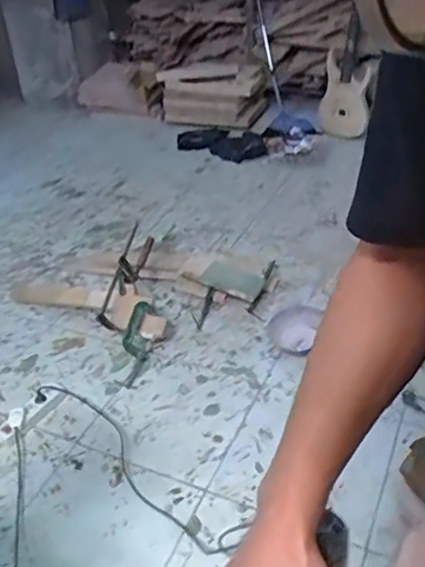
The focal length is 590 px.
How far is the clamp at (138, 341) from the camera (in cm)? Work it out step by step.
Edge pixels: (139, 301), (129, 386)
Physical size ≈ 26.5 cm
Apparent size = √((139 − 129)² + (386 − 301)²) = 86 px
Depth = focal length × physical size ÷ apparent size = 590 × 26.5 ÷ 86 = 181.8 cm
